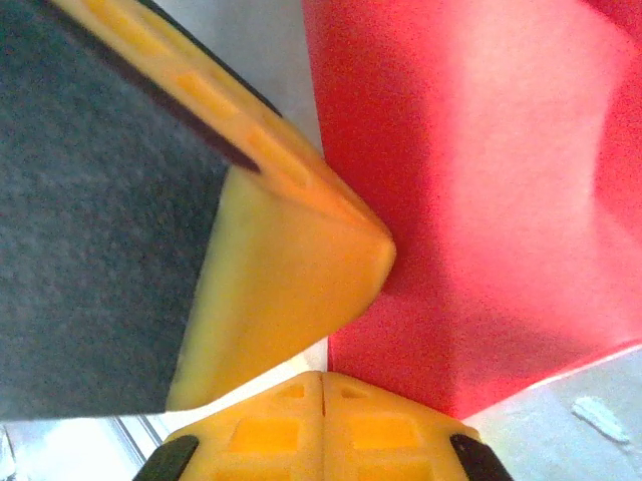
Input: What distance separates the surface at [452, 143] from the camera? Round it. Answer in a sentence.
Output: The surface at [452, 143] is at a depth of 6 centimetres.
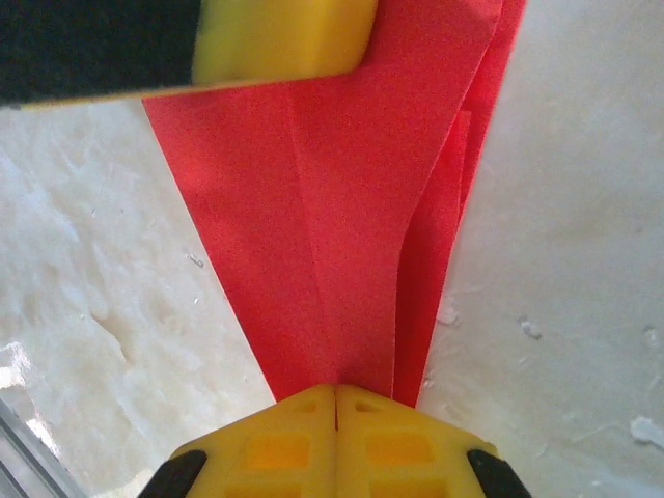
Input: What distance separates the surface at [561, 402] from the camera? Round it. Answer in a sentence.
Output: The surface at [561, 402] is at a depth of 7 centimetres.
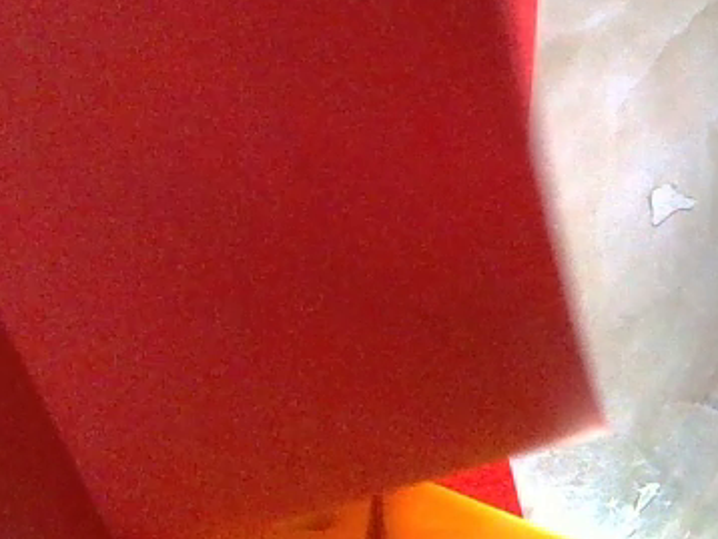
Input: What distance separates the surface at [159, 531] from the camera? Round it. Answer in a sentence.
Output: The surface at [159, 531] is at a depth of 7 centimetres.
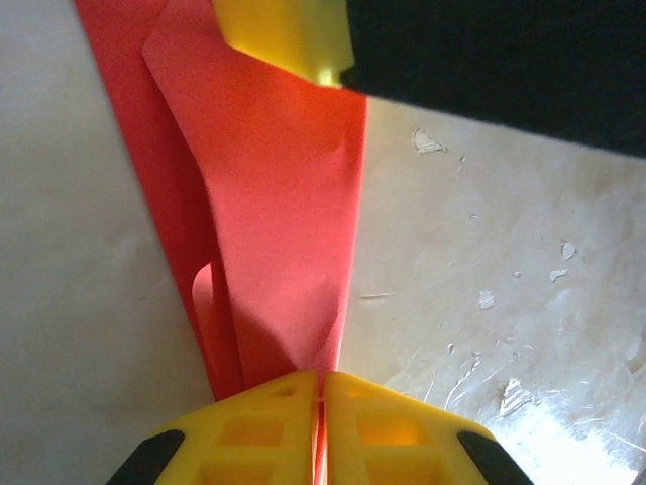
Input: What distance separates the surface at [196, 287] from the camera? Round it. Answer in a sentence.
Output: The surface at [196, 287] is at a depth of 8 centimetres.
